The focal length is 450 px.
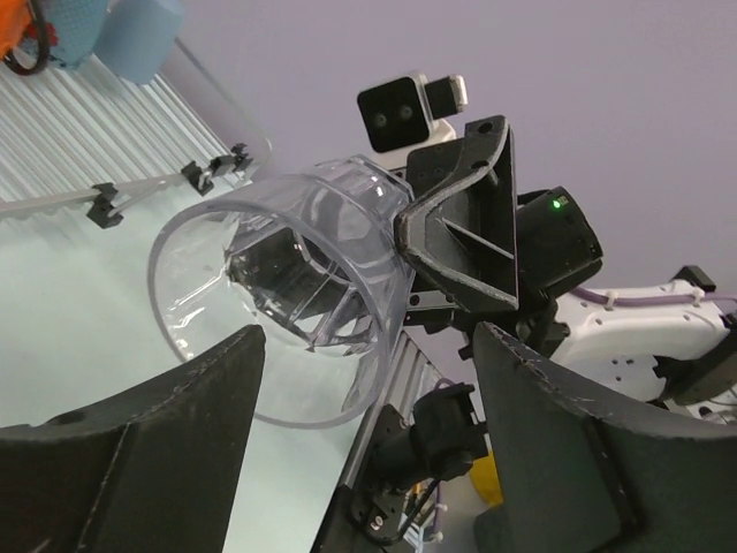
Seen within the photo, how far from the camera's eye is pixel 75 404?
332 millimetres

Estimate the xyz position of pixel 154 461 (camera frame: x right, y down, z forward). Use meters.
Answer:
(-0.037, 0.030, 0.075)

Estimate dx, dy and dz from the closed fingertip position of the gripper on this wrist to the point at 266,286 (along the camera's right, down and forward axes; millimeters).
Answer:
(-35, -16, 9)

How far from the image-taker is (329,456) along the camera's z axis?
19.86 inches

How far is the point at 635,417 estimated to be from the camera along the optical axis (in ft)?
0.234

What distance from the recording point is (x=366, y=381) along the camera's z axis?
0.463 feet

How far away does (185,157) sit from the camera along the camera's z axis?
2.083 ft

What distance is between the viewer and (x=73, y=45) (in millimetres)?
467

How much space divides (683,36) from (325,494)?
2.384 feet

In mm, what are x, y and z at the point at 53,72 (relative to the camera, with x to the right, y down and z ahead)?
(-377, -246, 526)

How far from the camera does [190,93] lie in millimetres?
765

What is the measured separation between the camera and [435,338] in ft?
2.726

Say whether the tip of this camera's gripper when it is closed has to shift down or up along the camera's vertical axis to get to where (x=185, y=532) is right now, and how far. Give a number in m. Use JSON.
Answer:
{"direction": "down", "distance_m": 0.032}

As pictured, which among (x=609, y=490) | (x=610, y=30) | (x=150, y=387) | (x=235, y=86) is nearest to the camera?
(x=609, y=490)

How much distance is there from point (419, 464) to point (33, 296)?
0.411 meters

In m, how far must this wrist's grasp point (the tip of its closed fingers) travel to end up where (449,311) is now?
0.095

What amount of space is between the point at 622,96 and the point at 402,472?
0.591 meters

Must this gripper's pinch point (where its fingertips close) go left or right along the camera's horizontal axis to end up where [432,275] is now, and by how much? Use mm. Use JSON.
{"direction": "right", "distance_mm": 23}

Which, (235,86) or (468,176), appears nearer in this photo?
(468,176)

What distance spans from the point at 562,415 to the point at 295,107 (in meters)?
0.742

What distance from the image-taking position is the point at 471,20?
0.640 meters

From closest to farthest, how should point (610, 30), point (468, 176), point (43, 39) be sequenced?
point (468, 176) < point (43, 39) < point (610, 30)

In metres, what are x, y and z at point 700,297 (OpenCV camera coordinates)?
(0.299, 0.016, 0.406)

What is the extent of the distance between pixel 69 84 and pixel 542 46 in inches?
24.45

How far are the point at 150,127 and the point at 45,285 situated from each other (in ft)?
1.064

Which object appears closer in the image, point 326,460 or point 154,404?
point 154,404
